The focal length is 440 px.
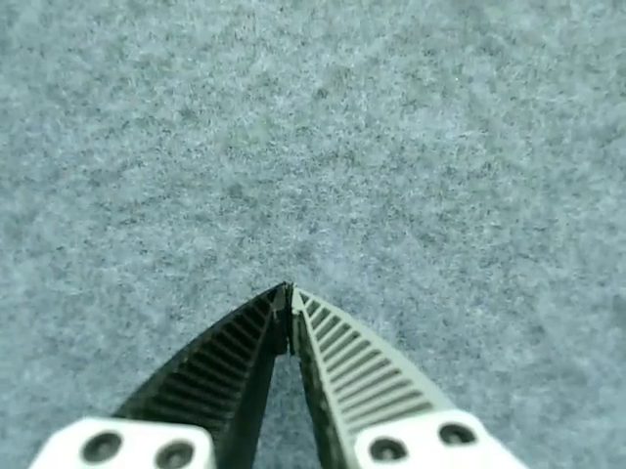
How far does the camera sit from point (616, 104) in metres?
0.147

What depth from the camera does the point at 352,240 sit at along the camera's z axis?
139 mm

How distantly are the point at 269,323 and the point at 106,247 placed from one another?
6.1 centimetres

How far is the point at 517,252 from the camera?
0.458 ft

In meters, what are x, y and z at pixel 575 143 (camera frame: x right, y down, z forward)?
(0.085, -0.030, 0.145)

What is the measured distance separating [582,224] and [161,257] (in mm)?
133

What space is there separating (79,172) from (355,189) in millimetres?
88

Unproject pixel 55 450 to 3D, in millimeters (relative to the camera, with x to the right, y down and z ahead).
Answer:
(-40, 33, 68)

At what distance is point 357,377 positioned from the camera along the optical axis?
0.092 meters

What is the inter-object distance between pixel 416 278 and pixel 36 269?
11.8 cm

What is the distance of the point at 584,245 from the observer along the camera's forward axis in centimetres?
14.0

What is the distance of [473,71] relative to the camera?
0.484 feet

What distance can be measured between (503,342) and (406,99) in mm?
83

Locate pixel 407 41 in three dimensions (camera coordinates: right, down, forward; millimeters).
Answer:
(31, -65, 148)

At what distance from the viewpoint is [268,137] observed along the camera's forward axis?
0.143 metres

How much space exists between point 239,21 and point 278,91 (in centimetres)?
2.8

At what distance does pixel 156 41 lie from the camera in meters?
0.147

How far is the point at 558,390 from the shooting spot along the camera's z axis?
0.134m
